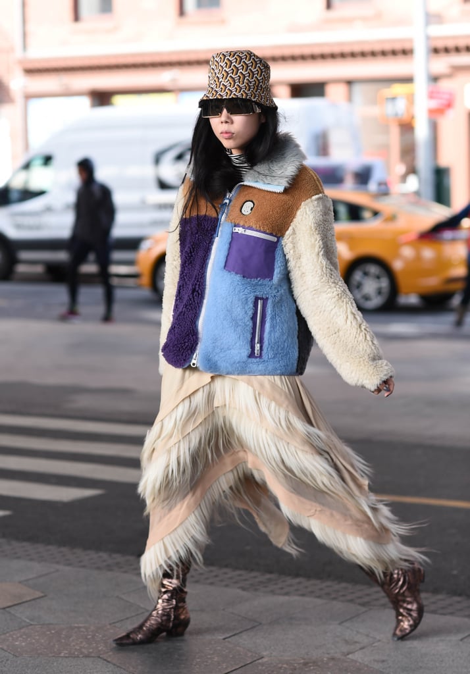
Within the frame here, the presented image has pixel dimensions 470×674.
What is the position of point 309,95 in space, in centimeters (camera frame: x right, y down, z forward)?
(163, -534, 2800)

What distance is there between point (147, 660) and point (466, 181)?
76.5ft

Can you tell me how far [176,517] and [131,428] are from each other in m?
4.25

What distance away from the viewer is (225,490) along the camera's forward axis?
405cm

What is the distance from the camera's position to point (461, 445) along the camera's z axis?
7.57 metres

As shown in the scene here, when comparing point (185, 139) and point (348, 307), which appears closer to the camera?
point (348, 307)

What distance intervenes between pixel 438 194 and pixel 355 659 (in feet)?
62.3

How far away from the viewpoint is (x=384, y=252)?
15.2 meters

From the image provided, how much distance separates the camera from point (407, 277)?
49.7 ft

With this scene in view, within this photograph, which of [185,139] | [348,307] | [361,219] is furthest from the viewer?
[185,139]

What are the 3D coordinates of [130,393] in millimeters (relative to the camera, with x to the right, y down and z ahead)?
(-789, 431, 9602)

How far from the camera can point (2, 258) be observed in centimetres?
2055

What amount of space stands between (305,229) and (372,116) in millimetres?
24037

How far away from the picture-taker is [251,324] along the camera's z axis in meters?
3.91

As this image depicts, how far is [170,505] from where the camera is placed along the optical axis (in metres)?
4.02

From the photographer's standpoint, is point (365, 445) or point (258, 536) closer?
point (258, 536)

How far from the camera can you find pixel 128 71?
29484 mm

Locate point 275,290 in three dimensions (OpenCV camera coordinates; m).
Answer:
(0.12, -0.14, 3.92)

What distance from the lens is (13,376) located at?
34.5ft

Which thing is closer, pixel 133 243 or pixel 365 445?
pixel 365 445

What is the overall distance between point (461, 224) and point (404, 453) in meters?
9.21

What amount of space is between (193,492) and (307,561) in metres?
1.32

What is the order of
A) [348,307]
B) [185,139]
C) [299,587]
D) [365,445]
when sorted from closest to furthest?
[348,307], [299,587], [365,445], [185,139]
